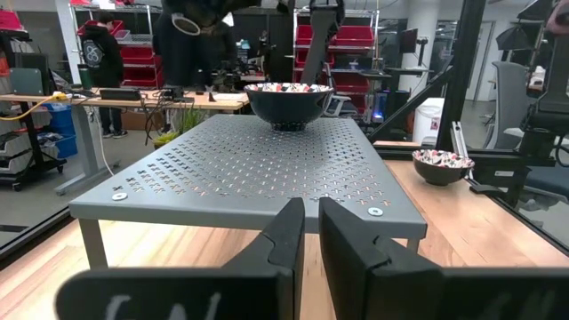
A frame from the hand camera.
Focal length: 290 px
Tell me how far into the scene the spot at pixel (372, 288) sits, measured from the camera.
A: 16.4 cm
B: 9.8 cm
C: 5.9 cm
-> C
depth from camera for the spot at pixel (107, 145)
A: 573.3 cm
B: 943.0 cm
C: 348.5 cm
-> C
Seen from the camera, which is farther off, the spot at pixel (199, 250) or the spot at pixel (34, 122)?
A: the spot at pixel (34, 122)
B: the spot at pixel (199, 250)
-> A
